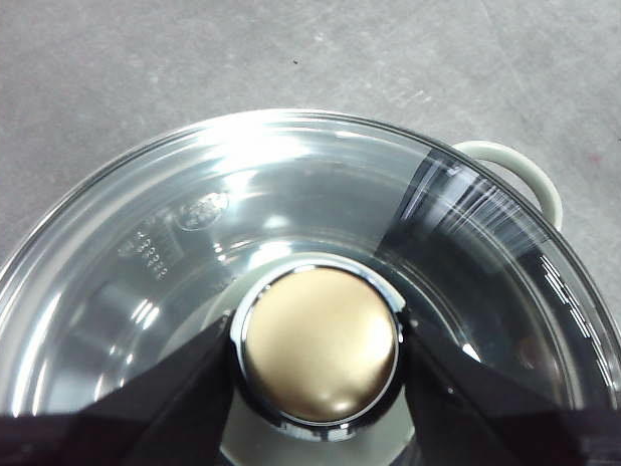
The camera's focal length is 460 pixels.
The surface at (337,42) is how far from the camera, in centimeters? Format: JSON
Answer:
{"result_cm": 43.8}
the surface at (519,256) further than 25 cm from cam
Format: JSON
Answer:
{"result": false}
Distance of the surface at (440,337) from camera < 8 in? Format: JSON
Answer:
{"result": true}
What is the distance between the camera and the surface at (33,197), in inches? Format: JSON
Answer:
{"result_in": 13.6}
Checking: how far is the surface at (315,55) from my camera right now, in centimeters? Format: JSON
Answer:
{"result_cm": 42.9}
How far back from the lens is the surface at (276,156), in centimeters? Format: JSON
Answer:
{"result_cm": 18.8}
